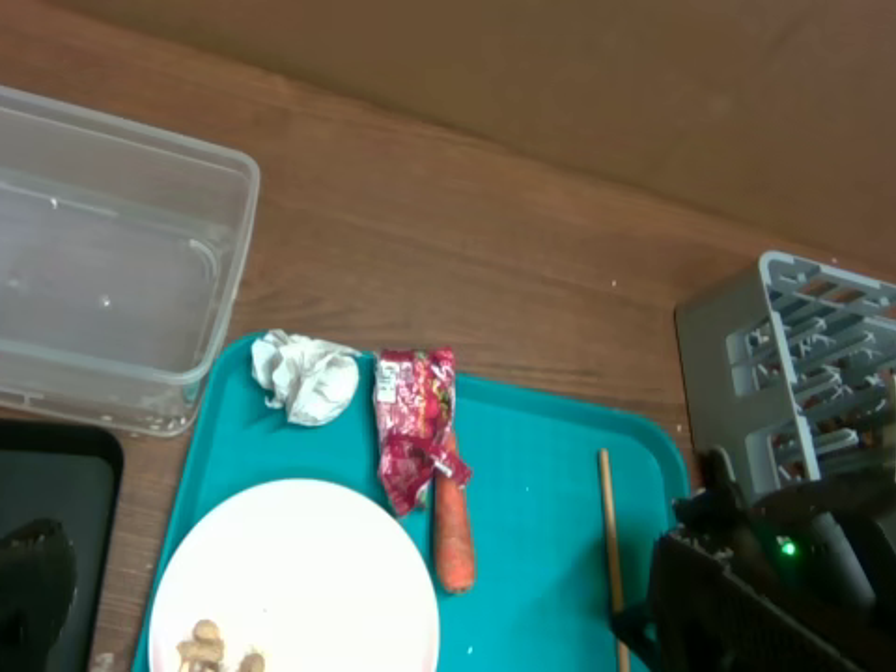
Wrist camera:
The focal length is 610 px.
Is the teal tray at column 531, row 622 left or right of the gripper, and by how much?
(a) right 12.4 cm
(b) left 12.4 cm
(a) right 12.4 cm

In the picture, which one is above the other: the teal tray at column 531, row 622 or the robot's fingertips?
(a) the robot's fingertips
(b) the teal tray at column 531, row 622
(a) the robot's fingertips

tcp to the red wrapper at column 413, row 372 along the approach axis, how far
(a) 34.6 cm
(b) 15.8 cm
(a) 34.6 cm

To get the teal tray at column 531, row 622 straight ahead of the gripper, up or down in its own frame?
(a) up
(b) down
(b) down

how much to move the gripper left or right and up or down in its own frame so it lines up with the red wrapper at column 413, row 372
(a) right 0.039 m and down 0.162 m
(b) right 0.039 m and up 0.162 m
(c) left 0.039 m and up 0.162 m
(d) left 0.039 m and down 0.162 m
(a) right 0.039 m and down 0.162 m

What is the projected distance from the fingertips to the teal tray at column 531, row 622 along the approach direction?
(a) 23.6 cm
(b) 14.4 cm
(a) 23.6 cm

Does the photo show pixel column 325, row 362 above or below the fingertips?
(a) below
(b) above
(b) above

